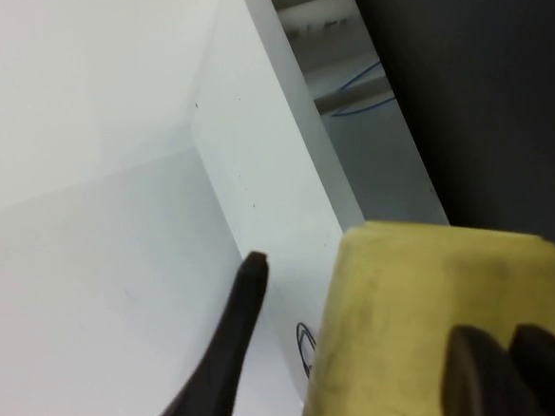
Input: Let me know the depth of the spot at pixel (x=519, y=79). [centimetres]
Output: 49.0 cm
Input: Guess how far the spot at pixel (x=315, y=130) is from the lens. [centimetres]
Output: 73.0 cm
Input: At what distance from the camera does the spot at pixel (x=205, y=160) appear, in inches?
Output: 50.1 in
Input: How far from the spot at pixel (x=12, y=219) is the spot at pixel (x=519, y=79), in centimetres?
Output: 116.8 cm
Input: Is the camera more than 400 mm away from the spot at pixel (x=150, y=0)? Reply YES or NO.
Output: YES
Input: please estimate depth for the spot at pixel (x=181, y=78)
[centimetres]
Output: 103.4 cm
